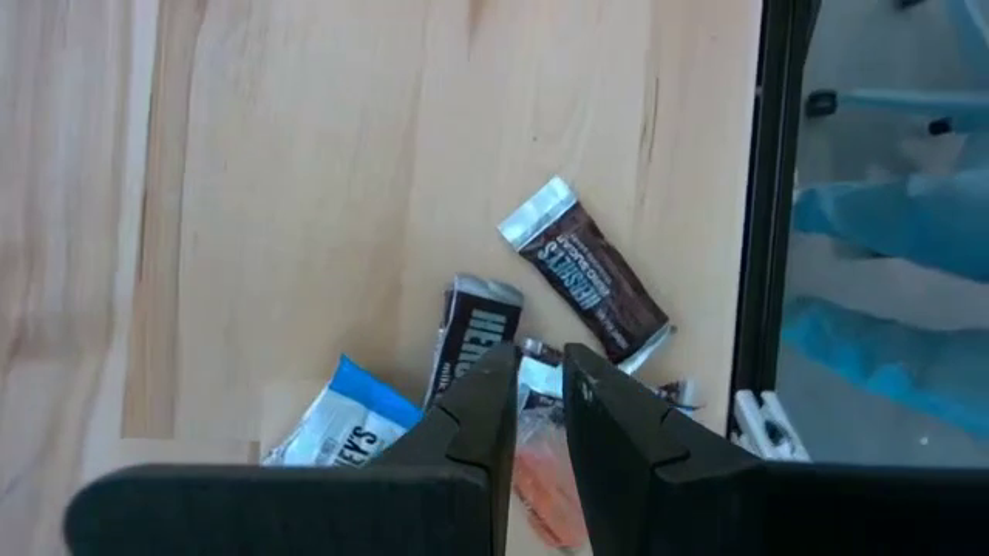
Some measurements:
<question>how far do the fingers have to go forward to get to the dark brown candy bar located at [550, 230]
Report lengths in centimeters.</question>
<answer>8.7 cm.</answer>
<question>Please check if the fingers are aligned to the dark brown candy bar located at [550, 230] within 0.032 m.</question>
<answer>Yes.</answer>
